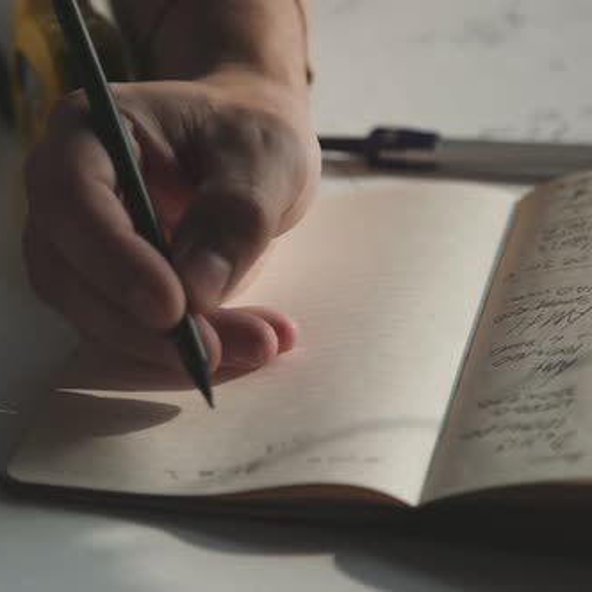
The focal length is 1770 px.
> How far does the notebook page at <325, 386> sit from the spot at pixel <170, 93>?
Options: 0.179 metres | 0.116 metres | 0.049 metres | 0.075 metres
0.116 metres
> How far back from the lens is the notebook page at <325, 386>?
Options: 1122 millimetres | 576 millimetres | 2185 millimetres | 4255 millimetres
576 millimetres
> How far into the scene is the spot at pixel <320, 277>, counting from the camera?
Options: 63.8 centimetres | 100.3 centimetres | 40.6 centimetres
63.8 centimetres
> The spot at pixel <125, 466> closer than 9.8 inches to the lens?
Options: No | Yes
No
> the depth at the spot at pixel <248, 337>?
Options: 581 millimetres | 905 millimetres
581 millimetres
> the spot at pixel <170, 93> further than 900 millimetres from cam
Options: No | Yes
No
